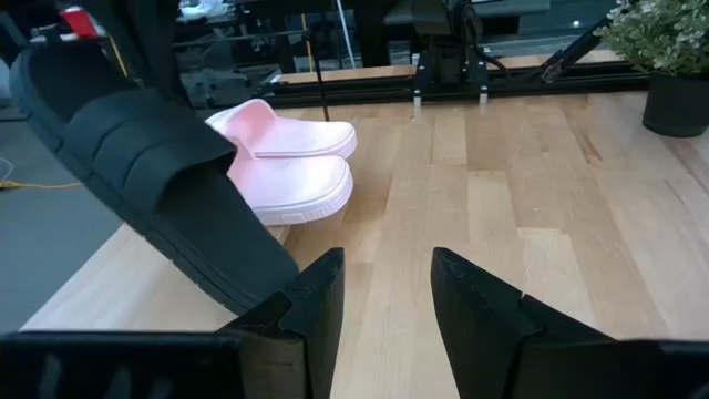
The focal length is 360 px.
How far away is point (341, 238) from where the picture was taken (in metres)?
0.413

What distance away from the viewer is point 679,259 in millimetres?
323

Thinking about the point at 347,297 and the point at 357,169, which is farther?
the point at 357,169

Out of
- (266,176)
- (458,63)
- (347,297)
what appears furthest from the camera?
(458,63)

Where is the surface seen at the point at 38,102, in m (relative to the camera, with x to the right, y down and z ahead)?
(-0.198, -0.063, 0.220)

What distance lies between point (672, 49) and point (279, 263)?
0.463 meters

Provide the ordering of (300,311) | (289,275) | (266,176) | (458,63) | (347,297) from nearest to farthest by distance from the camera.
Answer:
(300,311)
(289,275)
(347,297)
(266,176)
(458,63)

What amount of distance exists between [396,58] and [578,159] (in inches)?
25.02

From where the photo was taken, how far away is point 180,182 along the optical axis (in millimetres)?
253

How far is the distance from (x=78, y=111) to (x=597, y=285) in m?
0.420

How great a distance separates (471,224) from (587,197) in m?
0.136

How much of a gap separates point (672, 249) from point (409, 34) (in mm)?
773

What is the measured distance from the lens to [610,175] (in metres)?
0.425

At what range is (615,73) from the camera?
0.591 metres

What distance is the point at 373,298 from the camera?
0.341 meters

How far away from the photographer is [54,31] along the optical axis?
211.6cm

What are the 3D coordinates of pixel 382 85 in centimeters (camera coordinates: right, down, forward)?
(4.8, -23.0, 69.9)

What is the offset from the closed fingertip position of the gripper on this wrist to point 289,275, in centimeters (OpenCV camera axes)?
(-6.7, 4.1, 19.0)

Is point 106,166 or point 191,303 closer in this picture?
point 106,166

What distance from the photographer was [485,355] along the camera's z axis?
2.79 inches

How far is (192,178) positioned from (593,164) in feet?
1.490

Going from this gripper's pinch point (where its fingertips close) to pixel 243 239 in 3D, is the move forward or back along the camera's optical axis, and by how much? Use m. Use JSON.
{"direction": "forward", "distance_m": 0.172}

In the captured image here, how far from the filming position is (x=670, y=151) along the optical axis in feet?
1.455

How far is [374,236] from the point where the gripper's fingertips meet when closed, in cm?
29.8

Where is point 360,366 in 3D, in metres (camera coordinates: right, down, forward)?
(0.002, 0.131, 0.290)

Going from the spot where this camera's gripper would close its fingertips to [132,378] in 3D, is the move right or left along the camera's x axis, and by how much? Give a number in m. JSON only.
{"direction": "left", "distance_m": 0.032}

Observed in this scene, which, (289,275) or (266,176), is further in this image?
(266,176)
